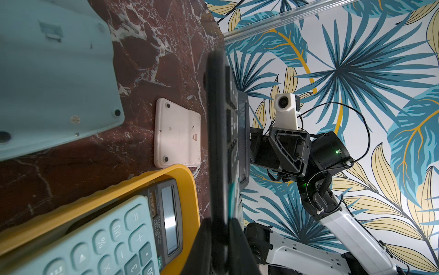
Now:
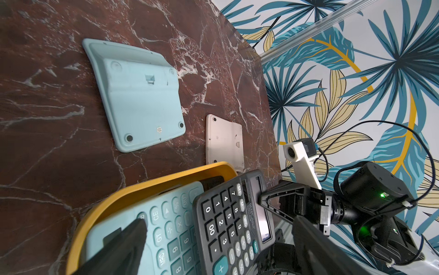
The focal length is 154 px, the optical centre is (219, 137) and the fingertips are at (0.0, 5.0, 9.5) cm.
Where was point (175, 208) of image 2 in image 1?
[100, 247]
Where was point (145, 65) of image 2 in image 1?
[39, 3]
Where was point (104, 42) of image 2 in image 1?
out of view
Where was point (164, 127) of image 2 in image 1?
[86, 116]
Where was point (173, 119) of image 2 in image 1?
[103, 105]
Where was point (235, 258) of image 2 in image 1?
out of view
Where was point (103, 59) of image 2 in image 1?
out of view
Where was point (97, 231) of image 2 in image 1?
out of view
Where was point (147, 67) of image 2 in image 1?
[45, 8]
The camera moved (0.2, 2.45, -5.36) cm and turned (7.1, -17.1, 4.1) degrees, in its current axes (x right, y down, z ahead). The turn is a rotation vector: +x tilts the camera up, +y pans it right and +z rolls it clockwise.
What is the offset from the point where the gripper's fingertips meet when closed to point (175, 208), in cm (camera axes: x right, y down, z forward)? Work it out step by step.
In image 1: (100, 247)
Lens distortion: small
Without the rotation = (100, 247) rotated by (-7.1, 17.1, -4.1) degrees = (161, 264)
Parallax in y = 264 - 208 = 56 px
Pixels from centre = 264 - 137 = 127 px
Depth = (focal length * move down - pixels from centre * move ahead) / parallax = (154 * 2.45 - 127 * (-5.36)) / 56 = (377.3 - (-680.72)) / 56 = 1058.02 / 56 = 18.9 cm
Right of the camera: about -5.3 cm
Down from the camera: about 8.2 cm
From the fingertips = (right, down, depth) - fingertips = (-5.3, 8.2, 18.9) - (0.0, 5.0, 9.5) = (-5.3, 3.2, 9.4) cm
Between the fingers? no
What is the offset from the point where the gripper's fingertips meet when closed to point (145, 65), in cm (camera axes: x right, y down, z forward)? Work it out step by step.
In image 1: (39, 3)
Lens distortion: small
Without the rotation = (39, 3) rotated by (-7.1, 17.1, -4.1) degrees = (124, 66)
Parallax in x = 124 - 145 = -21 px
Pixels from centre = 124 - 219 = -95 px
Depth = (focal length * move right - pixels from centre * move ahead) / parallax = (154 * 0.2 - (-95) * (-5.36)) / (-21) = (30.8 - 509.2) / (-21) = -478.4 / (-21) = 22.8 cm
Right of the camera: about -10.9 cm
Down from the camera: about -9.9 cm
From the fingertips = (right, down, depth) - fingertips = (-10.9, -9.9, 22.8) - (0.0, 5.0, 9.5) = (-10.9, -14.9, 13.3) cm
Between the fingers? no
